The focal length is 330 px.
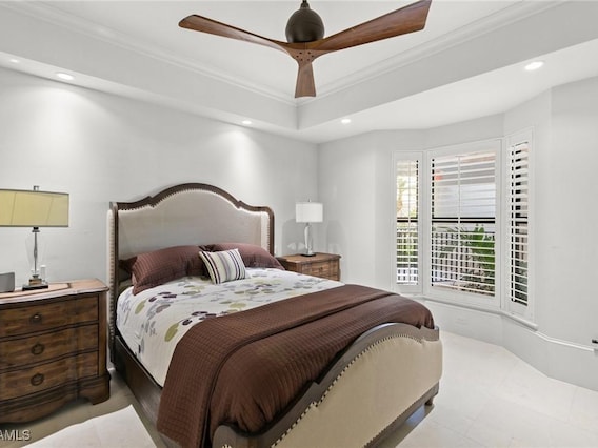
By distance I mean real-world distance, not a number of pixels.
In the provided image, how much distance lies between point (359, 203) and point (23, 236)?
3.54m

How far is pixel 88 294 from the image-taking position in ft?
7.43

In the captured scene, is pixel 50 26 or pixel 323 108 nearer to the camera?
pixel 50 26

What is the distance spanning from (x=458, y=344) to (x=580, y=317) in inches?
45.4

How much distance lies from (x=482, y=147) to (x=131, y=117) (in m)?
3.68

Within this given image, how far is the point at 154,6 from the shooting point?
2334mm

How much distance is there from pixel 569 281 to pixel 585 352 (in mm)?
565

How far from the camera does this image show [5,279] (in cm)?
217

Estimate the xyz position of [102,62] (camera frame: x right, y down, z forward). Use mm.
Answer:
(-1620, -1332, 2664)

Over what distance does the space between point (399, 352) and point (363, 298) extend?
17.7 inches

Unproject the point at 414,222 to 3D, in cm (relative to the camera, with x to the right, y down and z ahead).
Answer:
(146, -2, 416)

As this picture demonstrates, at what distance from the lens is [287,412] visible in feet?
4.27

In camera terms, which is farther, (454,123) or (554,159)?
(454,123)

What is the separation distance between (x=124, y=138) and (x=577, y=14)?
3.63m

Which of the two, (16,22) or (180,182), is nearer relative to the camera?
(16,22)

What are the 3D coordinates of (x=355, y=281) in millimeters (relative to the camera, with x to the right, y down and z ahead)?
(766, 782, 4448)

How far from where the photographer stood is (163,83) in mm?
3013

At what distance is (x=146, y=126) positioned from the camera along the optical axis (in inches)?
126

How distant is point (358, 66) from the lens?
10.6 ft

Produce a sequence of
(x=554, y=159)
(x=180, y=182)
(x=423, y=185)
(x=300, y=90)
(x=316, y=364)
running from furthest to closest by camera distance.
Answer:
(x=423, y=185)
(x=180, y=182)
(x=554, y=159)
(x=300, y=90)
(x=316, y=364)

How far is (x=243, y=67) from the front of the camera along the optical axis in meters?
3.27

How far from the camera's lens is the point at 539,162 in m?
2.98

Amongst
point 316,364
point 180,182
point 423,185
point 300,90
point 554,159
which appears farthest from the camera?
point 423,185
